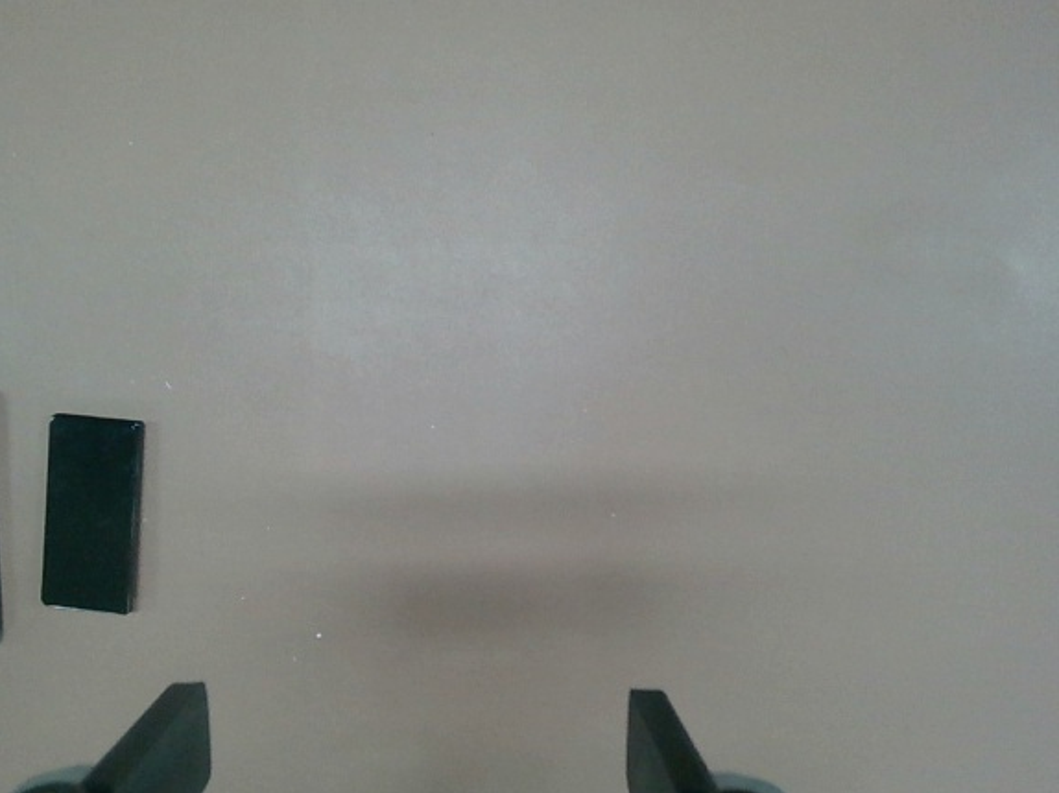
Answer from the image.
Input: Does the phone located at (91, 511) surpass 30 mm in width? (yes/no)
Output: Yes
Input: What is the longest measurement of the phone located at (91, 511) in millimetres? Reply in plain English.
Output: Roughly 157 mm at its longest.
